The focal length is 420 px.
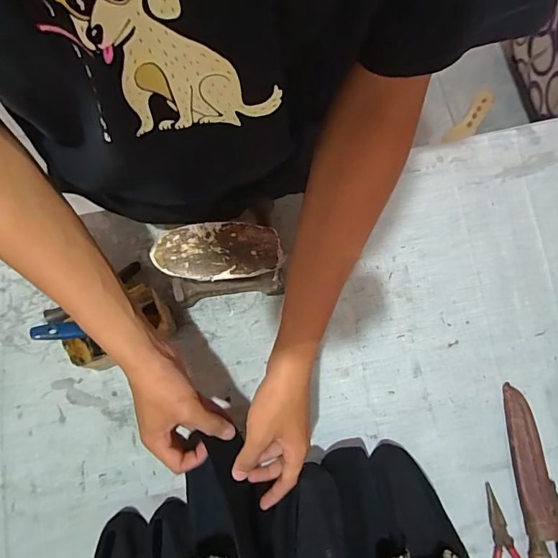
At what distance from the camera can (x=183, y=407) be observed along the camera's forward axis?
396 mm

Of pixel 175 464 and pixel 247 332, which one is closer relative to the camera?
pixel 175 464

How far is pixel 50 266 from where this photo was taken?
0.372 m

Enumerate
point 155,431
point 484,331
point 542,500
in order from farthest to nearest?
1. point 484,331
2. point 542,500
3. point 155,431

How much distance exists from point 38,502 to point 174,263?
38.3 centimetres

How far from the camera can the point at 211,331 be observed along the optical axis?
0.596m

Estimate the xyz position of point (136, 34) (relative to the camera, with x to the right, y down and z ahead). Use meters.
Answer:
(-0.074, -0.127, 0.239)

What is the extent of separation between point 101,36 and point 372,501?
515 mm

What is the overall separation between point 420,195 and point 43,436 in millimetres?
634

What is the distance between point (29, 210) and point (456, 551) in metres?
0.583

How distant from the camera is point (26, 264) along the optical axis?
371mm

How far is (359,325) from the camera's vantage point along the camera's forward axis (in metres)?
0.585

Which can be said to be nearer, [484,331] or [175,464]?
[175,464]

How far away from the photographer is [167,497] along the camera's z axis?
1.743ft

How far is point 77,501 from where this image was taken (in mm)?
540

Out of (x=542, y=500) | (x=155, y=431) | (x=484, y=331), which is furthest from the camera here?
(x=484, y=331)

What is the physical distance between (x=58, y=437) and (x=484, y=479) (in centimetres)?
57.4

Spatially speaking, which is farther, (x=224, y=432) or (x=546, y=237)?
(x=546, y=237)

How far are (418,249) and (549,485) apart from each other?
361 millimetres

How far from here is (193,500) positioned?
1.532 ft

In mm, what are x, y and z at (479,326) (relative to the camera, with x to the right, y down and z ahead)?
(291, 70, 574)

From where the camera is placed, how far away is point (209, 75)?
27.5cm

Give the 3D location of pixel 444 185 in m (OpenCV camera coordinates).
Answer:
(0.257, -0.143, 0.638)
